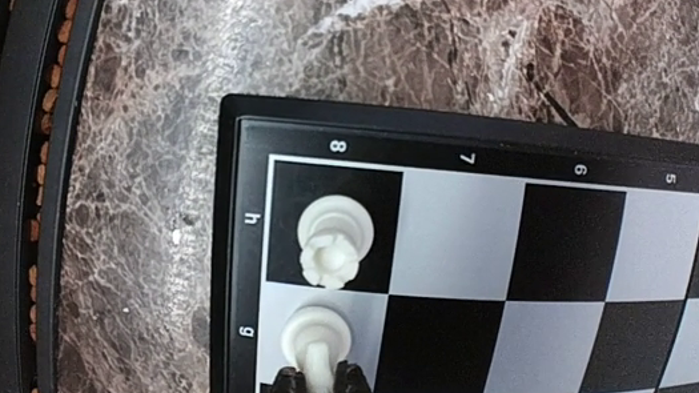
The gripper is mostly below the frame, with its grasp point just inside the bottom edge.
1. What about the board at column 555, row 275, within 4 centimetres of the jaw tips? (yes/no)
no
